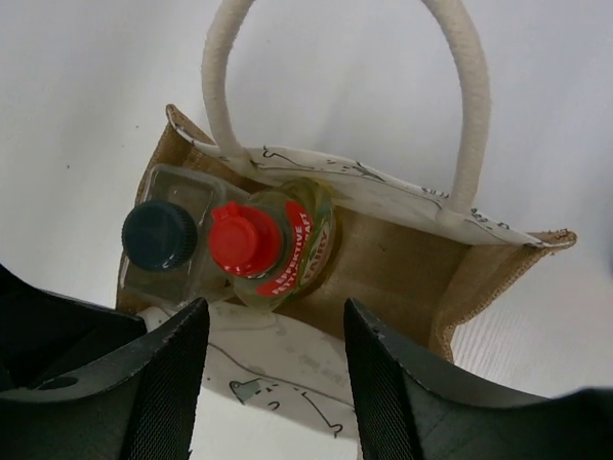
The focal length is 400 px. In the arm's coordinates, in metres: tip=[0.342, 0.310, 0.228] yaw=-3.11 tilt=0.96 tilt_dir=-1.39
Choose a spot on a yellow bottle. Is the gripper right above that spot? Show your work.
Yellow bottle: at (266, 247)
Spot straight below the gripper: (325, 290)
Gap right in the picture ≈ -0.007 m
Gap up in the picture ≈ 0.022 m
Picture right, in the arm's axes = (cos(yaw), sin(yaw)) = (cos(-3.11), sin(-3.11)) = (-1.000, -0.032)
Picture up, in the arm's axes = (-sin(yaw), cos(yaw)) = (0.032, -1.000)
Move = gap right × picture right + gap up × picture up = -0.007 × (-1.000, -0.032) + 0.022 × (0.032, -1.000) = (0.008, -0.022) m
New position = tip + move = (0.342, 0.310) + (0.008, -0.022) = (0.350, 0.288) m
Length of the move = √(0.008² + (-0.022)²) = 0.023 m
Lined up (within 0.02 m)? 0.023 ≥ 0.02, so no
